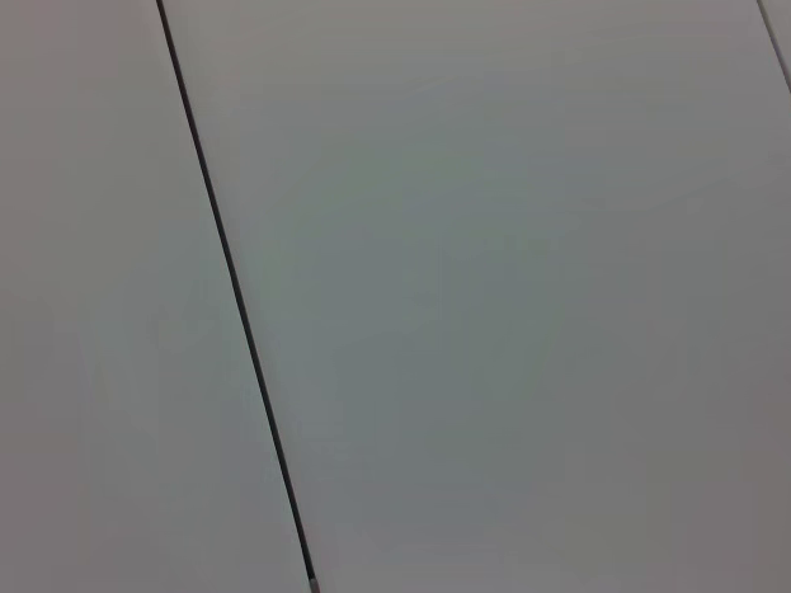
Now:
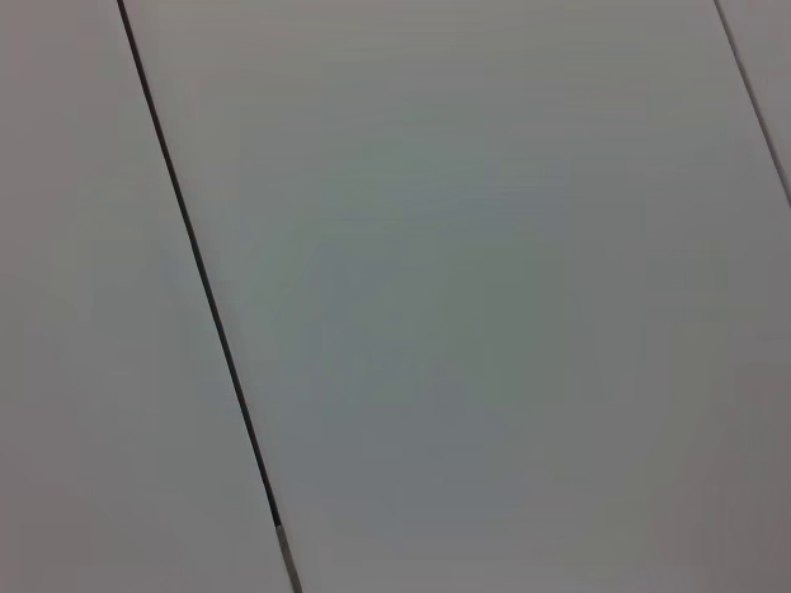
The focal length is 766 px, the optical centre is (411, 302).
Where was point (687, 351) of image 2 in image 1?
[742, 402]
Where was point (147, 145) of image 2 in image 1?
[190, 178]
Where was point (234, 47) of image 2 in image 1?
[280, 80]
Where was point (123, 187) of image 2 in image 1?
[165, 220]
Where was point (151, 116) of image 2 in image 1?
[195, 148]
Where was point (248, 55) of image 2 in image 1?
[294, 88]
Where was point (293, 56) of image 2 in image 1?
[340, 90]
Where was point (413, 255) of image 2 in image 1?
[456, 295]
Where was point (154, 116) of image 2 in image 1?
[198, 148]
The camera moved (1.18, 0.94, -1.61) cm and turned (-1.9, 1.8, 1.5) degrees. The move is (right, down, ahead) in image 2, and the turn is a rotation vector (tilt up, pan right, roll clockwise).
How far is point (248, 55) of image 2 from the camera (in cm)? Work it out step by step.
Same point in image 1: (294, 88)
Lens distortion: small
Without the rotation = (294, 88) rotated by (1.9, -1.8, -1.5) degrees = (262, 63)
Disparity in x = 262 − 248 = 14 px
Pixels from centre = 262 − 411 = -149 px
Depth = (focal length × move right − pixels from centre × move ahead) ÷ disparity = (766 × 1.18 − (-149) × (-1.61)) ÷ 14 = (903.88 − 239.89) ÷ 14 = 663.99 ÷ 14 = 47.4 cm
